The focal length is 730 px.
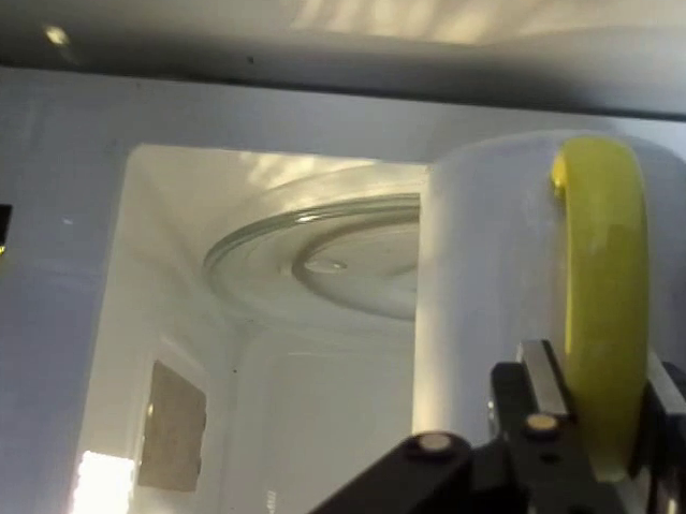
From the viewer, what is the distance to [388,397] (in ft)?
1.743

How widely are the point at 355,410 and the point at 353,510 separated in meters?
0.431

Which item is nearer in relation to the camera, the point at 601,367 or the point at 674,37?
the point at 601,367

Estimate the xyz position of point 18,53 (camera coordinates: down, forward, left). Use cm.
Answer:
(-8.0, 31.6, 12.6)

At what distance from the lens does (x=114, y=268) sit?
27.8 cm

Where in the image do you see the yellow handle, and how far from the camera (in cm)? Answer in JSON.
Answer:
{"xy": [607, 247], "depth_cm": 14.3}

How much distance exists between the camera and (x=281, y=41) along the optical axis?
0.946 ft

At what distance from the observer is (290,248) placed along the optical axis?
1.185 ft

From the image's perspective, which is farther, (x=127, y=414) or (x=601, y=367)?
(x=127, y=414)

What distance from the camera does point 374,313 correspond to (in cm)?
46.5

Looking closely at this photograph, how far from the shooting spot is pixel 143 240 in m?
0.305

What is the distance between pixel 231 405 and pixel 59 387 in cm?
25.1

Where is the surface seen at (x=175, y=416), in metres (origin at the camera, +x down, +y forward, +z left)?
(0.079, 0.370, 0.081)

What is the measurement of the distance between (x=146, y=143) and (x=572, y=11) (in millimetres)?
162

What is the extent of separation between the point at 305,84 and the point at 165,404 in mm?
160

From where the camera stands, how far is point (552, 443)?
0.116 meters

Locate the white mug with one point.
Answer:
[487, 269]

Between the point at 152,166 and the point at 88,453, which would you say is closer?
the point at 88,453

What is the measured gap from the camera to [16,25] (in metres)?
0.299
